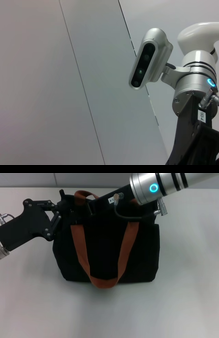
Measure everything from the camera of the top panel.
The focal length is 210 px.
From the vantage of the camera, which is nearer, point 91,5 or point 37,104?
point 37,104

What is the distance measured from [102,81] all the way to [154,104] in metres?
0.332

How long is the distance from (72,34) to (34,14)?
133 millimetres

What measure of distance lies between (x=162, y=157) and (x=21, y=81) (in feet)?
2.089

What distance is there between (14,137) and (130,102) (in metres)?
0.474

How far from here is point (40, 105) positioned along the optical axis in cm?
50.5

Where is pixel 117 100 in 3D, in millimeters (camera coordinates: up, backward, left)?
(-61, -749, -36)

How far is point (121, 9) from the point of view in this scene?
0.967m

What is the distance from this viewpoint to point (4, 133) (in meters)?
0.426

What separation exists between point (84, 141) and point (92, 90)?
0.547ft

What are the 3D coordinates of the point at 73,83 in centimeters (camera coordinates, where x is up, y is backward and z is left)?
(-0.1, -60.8, 10.0)

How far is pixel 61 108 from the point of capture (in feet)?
1.803

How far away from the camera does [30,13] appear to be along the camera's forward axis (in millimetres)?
572

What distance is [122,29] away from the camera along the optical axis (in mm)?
921

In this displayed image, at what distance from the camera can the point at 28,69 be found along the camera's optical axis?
0.512 metres

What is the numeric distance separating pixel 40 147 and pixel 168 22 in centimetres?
67.1

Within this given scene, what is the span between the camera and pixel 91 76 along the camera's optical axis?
2.232 ft

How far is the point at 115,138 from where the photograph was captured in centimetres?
67.6

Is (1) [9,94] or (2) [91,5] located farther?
(2) [91,5]

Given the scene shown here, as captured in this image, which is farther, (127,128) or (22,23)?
(127,128)

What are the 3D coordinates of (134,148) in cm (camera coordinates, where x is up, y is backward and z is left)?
(-22.7, -73.7, -9.7)
